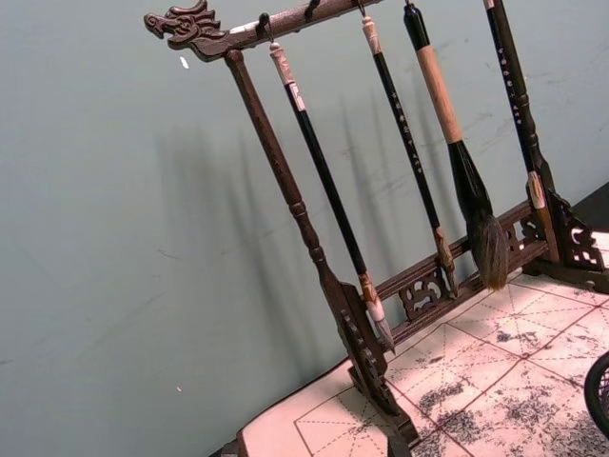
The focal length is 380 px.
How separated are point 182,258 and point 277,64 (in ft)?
0.66

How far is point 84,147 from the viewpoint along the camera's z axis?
323 millimetres

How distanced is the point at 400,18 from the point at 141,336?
1.373 ft

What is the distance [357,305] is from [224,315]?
157 millimetres

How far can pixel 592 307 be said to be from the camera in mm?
315

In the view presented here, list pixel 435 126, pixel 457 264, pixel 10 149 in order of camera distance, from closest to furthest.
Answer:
pixel 10 149 → pixel 457 264 → pixel 435 126

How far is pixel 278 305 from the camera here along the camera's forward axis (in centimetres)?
39.9

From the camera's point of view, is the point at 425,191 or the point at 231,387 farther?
the point at 231,387

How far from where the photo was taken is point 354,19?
0.38 m

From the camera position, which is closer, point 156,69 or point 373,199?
point 156,69

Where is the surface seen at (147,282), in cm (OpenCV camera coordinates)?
(-15.0, 5.6, 35.4)

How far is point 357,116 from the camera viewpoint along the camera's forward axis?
1.299ft

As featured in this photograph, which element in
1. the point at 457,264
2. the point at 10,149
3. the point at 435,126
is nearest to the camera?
the point at 10,149

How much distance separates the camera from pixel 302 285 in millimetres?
404

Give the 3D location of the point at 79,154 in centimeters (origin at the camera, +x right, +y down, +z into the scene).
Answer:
(-19.6, -5.9, 32.2)

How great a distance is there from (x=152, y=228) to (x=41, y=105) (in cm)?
13.5

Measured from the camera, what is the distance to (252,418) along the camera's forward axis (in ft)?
1.32

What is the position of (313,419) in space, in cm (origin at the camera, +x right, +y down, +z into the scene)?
(0.6, 16.5, 31.4)

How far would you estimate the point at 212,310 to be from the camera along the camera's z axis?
1.240 ft

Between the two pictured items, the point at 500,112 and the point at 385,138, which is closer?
the point at 385,138

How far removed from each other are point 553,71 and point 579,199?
17.7 cm

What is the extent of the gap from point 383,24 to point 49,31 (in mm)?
309

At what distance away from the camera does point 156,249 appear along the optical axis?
1.158ft
